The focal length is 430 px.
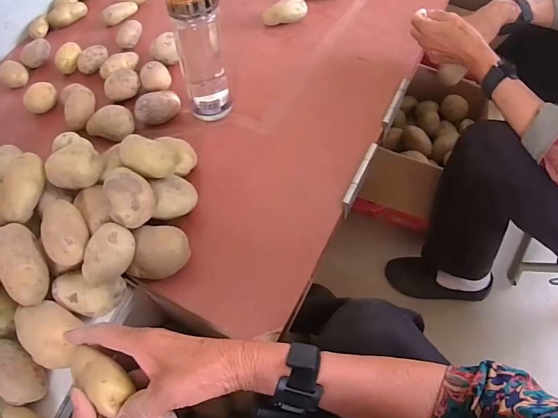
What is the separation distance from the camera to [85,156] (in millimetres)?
461

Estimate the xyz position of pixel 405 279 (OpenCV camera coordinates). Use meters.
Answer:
(0.260, 0.151, 0.857)

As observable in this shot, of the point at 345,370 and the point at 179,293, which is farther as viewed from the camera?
the point at 179,293

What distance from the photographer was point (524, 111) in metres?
0.48

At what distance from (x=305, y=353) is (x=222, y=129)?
1.205 feet

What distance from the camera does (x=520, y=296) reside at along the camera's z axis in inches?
33.46

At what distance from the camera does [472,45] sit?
0.53 metres

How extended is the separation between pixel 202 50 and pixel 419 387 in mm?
459

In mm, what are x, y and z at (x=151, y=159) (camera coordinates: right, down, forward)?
(-145, -53, 467)

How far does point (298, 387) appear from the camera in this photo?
31.7cm

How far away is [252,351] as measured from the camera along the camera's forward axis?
32.8 centimetres

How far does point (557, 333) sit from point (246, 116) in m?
0.83

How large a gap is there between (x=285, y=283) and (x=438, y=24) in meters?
0.42

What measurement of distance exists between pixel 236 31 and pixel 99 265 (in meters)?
0.50

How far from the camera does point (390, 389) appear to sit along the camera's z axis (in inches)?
12.29

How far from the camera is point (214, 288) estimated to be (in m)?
0.48

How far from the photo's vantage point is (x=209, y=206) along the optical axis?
1.756 ft

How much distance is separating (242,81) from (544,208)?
49.3 centimetres

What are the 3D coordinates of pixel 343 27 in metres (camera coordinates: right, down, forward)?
(0.110, -0.326, 0.714)
